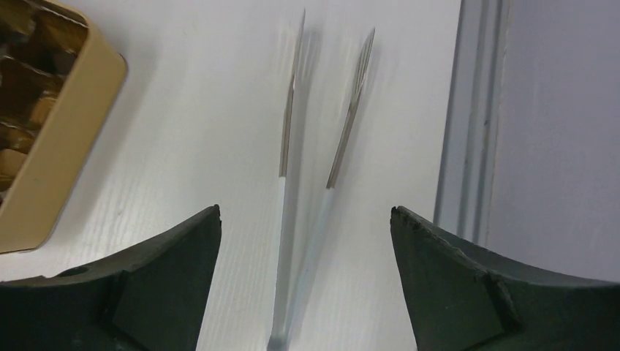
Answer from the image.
Give me the range from the camera to the spot at column 328, row 291. Report lengths in centimeters.
=> Roughly 28 centimetres
Give me the range from the camera to the spot at column 572, row 126. Report lengths in centimeters.
=> Roughly 28 centimetres
Give me the range from the camera to the spot at column 123, row 107. Report lengths in centimeters.
=> Roughly 27 centimetres
Give me the range from the camera to the spot at column 356, row 297. Report lengths in centimeters.
=> Roughly 28 centimetres
Give me the range from the camera to the spot at column 513, row 224. Report lengths in centimeters.
=> Roughly 32 centimetres
